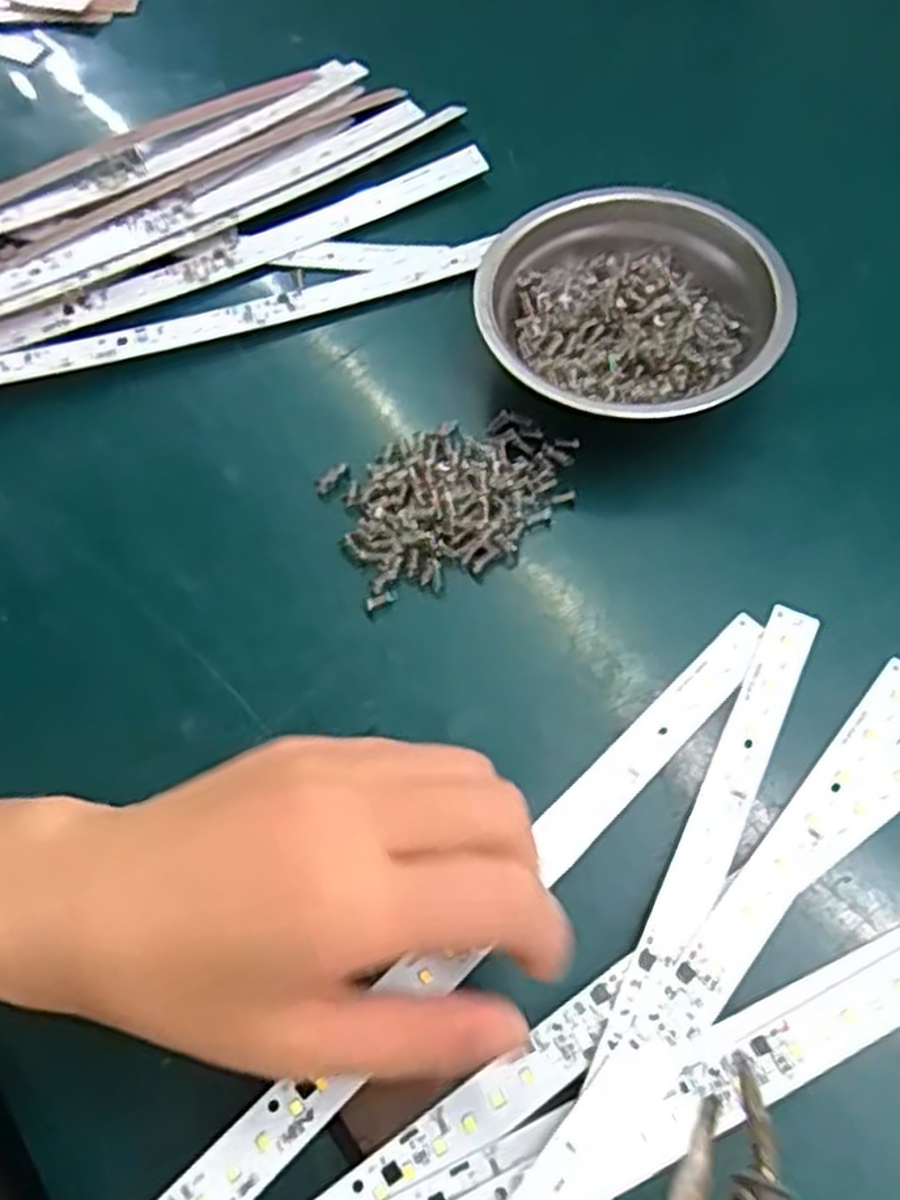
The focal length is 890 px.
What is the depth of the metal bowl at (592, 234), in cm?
37.6
